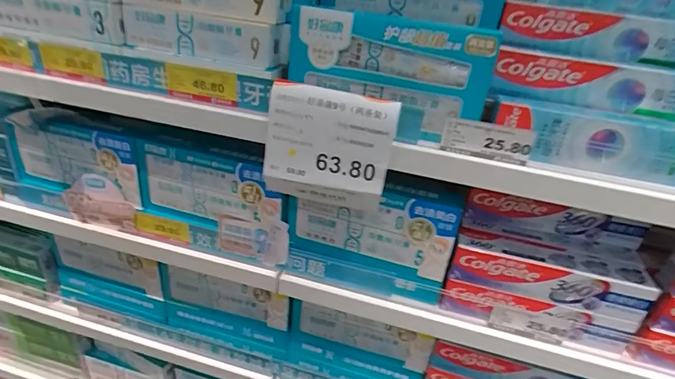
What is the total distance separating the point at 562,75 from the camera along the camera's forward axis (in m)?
0.43

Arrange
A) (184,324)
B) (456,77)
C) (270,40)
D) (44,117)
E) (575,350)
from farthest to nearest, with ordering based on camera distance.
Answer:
(184,324) → (44,117) → (575,350) → (270,40) → (456,77)

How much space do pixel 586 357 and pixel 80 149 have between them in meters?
0.74

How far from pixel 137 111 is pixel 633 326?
660 mm

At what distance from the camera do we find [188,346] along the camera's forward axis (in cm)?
70.6

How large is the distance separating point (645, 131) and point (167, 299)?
2.342 ft

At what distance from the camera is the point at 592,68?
1.402ft

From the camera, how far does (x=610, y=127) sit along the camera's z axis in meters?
0.40

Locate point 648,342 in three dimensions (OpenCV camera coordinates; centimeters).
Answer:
(37.5, 18.4, 48.2)

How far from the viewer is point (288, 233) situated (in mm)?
548

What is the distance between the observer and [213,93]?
18.76 inches

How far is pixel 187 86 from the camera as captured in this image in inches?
18.92

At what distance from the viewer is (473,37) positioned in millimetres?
396

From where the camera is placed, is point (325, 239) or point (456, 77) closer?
point (456, 77)

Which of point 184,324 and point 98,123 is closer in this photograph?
point 98,123

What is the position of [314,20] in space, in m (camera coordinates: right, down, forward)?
(-0.025, -0.180, 0.424)

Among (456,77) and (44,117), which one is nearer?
(456,77)

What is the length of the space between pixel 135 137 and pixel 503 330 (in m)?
0.56

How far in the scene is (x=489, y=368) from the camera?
0.56 m

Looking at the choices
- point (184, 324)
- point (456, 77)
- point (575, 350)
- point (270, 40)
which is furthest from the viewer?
point (184, 324)

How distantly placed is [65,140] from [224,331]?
1.285ft

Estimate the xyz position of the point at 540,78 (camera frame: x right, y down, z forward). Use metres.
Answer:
(0.225, -0.123, 0.443)

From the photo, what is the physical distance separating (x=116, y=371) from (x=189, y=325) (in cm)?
26.5
